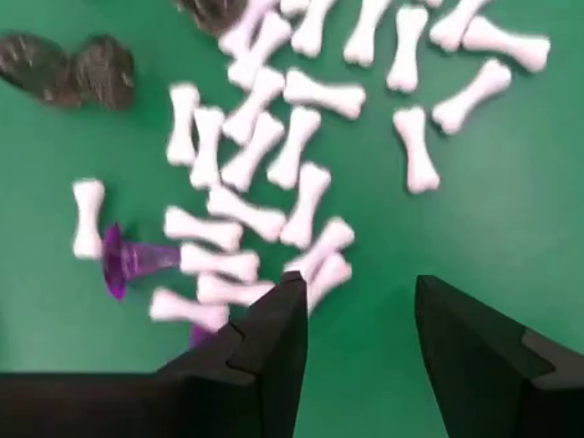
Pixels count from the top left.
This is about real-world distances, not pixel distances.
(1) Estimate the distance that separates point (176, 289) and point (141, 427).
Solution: 10.4 centimeters
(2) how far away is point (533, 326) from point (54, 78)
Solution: 16.8 centimeters
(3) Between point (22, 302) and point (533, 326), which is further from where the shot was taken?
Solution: Point (22, 302)
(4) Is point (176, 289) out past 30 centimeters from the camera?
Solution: No
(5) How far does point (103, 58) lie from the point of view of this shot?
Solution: 13.0 centimeters
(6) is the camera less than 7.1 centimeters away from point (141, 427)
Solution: Yes
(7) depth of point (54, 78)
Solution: 13.7 centimeters
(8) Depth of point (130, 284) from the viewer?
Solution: 14.0 centimeters
